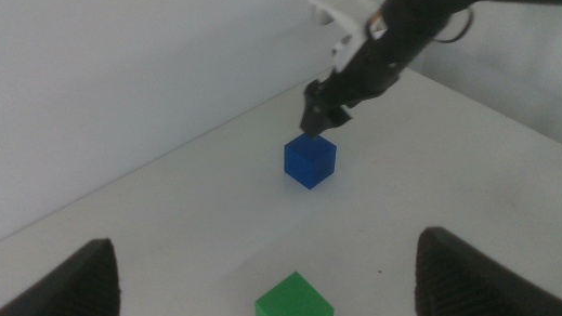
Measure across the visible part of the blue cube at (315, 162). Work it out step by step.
Physical size ≈ 6.9 cm
Edge pixels: (284, 159), (334, 164)
Size in the image = √((334 − 284)² + (164 − 159)²) = 50 px
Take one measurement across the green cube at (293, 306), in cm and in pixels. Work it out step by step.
Physical size ≈ 6.7 cm
Edge pixels: (256, 306), (331, 306)
Size in the image = 331 − 256 = 75 px
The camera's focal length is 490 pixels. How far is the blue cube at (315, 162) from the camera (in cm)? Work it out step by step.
Distance = focal length × physical size / size in the image = 490 × 6.9 / 50 = 67.6 cm
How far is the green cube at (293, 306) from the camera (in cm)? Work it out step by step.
Distance = focal length × physical size / size in the image = 490 × 6.7 / 75 = 43.8 cm
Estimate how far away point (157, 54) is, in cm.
63.3
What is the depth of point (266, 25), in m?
0.725
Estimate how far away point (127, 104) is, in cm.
64.3
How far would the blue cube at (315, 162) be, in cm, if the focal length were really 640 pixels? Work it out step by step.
Distance = focal length × physical size / size in the image = 640 × 6.9 / 50 = 88.3 cm
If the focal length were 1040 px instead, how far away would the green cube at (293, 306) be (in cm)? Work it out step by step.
Distance = focal length × physical size / size in the image = 1040 × 6.7 / 75 = 92.9 cm
